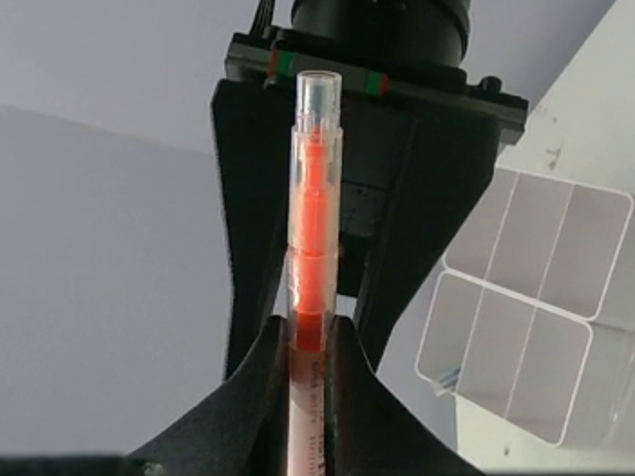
For this image, determine the depth of the orange marker at pixel <317, 142>.
Answer:
5.0 inches
